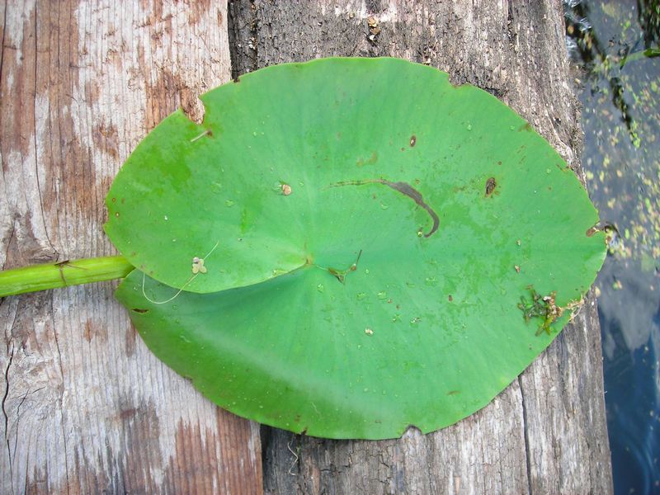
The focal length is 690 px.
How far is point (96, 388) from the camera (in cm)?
35.3
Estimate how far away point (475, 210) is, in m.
0.35
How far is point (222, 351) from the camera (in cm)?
34.7
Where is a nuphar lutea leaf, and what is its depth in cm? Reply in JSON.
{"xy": [349, 244], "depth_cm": 34.5}
